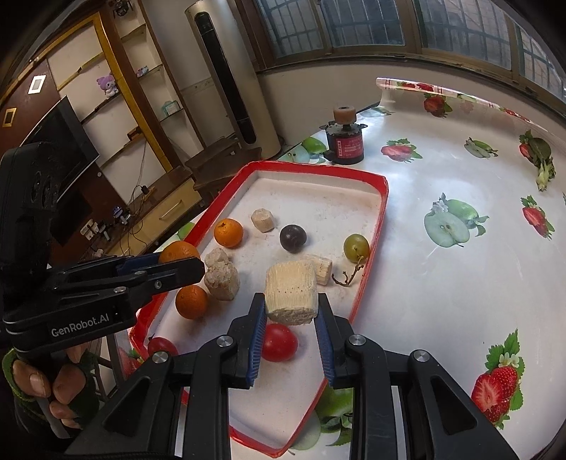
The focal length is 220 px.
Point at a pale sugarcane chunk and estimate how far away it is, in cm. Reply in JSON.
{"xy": [290, 295], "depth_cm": 10.8}
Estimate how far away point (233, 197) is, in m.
0.298
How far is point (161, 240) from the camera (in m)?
1.578
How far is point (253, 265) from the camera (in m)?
0.233
